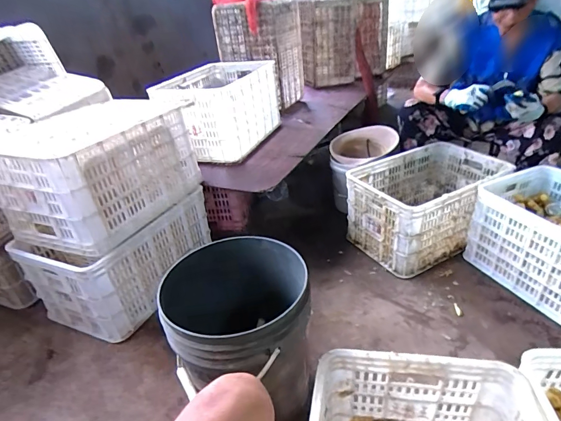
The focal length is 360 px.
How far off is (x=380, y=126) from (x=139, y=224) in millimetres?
1077

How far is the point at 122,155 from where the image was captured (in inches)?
42.72

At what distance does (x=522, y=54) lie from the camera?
1381mm

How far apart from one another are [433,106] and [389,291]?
0.79 metres

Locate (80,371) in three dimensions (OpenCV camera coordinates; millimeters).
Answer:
(-559, 454, 1028)

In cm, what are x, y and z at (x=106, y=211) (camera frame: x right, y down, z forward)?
(-47.6, 0.5, 102.7)

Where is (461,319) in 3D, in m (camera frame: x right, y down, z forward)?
(0.555, 0.333, 1.072)

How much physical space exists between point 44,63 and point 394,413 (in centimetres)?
182.5

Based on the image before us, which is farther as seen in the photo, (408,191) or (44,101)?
(408,191)

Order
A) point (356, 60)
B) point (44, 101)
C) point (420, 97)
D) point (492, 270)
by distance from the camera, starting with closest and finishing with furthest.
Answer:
point (492, 270) < point (44, 101) < point (420, 97) < point (356, 60)

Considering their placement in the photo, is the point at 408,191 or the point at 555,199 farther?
the point at 408,191

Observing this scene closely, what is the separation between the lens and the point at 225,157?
1.54 metres

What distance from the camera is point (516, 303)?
1.12m

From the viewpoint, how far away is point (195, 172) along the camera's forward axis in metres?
1.34

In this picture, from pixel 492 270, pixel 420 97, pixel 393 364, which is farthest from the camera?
pixel 420 97

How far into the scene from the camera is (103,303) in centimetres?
105.5

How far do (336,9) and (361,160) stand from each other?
57.09 inches

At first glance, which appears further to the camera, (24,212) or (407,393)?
(24,212)

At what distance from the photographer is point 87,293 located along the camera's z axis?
103.5 cm

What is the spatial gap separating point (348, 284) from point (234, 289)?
0.51 meters

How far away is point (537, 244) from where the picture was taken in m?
1.04

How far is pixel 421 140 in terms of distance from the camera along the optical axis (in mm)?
1523

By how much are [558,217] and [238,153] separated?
48.38 inches
